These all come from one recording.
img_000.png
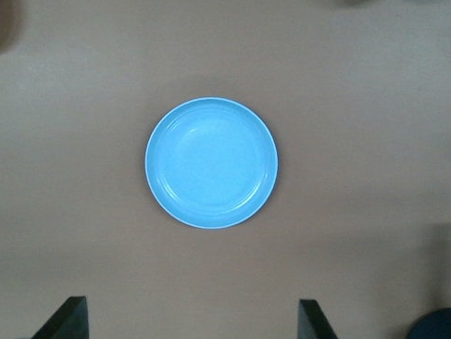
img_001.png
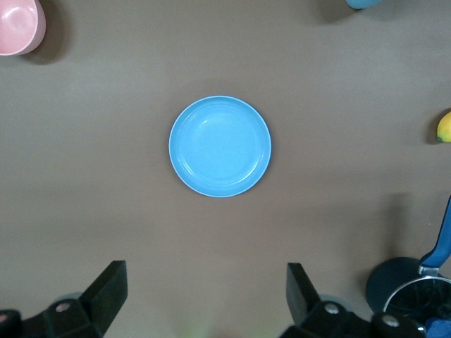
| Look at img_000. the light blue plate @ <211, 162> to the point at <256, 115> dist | 10 cm |
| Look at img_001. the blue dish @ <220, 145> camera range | 55 cm |
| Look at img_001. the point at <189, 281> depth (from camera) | 62 cm |
